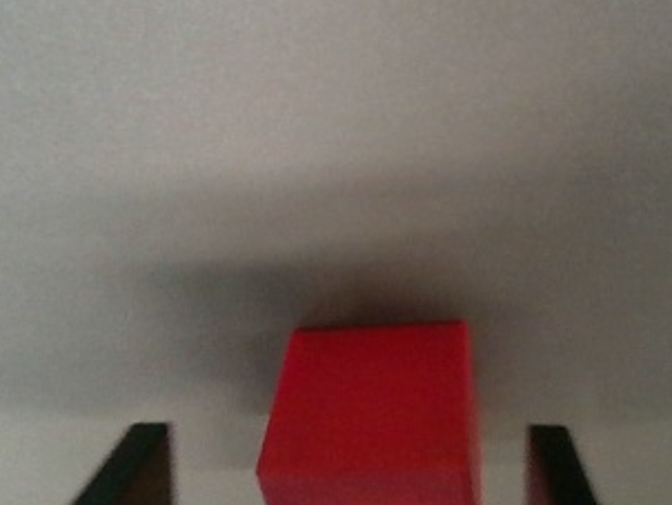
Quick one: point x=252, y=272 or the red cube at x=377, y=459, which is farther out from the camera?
Point x=252, y=272
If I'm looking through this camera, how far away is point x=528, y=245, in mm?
About 151 mm
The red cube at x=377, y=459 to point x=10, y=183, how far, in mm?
About 82 mm
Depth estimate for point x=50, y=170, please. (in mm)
About 157 mm
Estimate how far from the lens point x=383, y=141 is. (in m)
About 0.144 m
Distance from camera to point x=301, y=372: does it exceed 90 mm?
Yes
